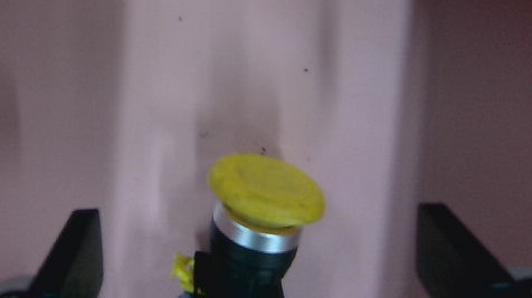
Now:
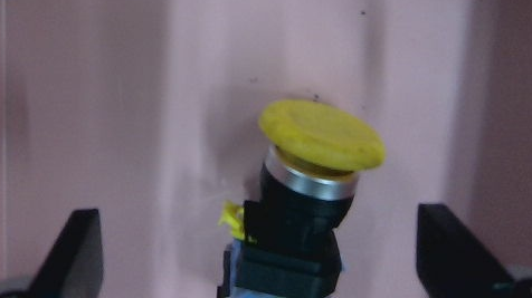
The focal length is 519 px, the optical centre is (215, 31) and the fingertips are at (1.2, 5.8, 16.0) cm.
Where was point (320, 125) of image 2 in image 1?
[264, 180]
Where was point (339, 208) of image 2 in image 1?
[283, 260]
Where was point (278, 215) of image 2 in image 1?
[225, 269]
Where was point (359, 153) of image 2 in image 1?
[300, 208]
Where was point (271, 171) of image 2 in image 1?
[218, 225]
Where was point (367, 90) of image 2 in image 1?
[311, 143]
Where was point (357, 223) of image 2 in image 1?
[303, 271]
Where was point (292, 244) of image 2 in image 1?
[239, 295]
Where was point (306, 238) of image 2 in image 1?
[253, 290]
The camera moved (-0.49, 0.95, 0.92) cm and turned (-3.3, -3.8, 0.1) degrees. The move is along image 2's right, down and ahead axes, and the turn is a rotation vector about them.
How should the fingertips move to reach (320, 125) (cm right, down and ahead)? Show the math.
Same point in image 1: (264, 180)
Lens distortion: small
Corrected for the turn = (264, 180) rotated by (3.3, 3.8, -0.1) degrees = (298, 149)
Parallax in y = 149 - 125 = 24 px
Pixels from centre = 149 - 31 = 118 px
Depth = (focal length × move down - pixels from centre × move ahead) / parallax = (519 × 0.95 - 118 × 0.92) / 24 = (493.05 - 108.56) / 24 = 384.49 / 24 = 16.0 cm
Right of the camera = (x - centre x) × depth / focal length = (320 - 215) × 16.0 / 519 = 3.2 cm
Down from the camera = (y - centre y) × depth / focal length = (125 - 31) × 16.0 / 519 = 2.9 cm
Offset = (right, down, depth) - fingertips = (3.2, 2.9, 16.0) - (1.2, 5.8, 16.0) = (2.0, -2.9, 0.0) cm
Between the fingers? no
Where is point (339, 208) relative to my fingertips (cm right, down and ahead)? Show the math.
Same point in image 1: (283, 260)
Lens distortion: small
Corrected for the turn = (283, 260) rotated by (3.3, 3.8, -0.1) degrees = (317, 227)
Parallax in x = 317 - 339 = -22 px
Pixels from centre = 317 - 215 = 102 px
Depth = (focal length × move right - pixels from centre × move ahead) / parallax = (519 × (-0.49) - 102 × 0.92) / (-22) = (-254.31 - 93.84) / (-22) = -348.15 / (-22) = 15.8 cm
Right of the camera = (x - centre x) × depth / focal length = (339 - 215) × 15.8 / 519 = 3.8 cm
Down from the camera = (y - centre y) × depth / focal length = (208 - 31) × 15.8 / 519 = 5.4 cm
Offset = (right, down, depth) - fingertips = (3.8, 5.4, 15.8) - (1.2, 5.8, 16.0) = (2.6, -0.4, -0.2) cm
Between the fingers? maybe
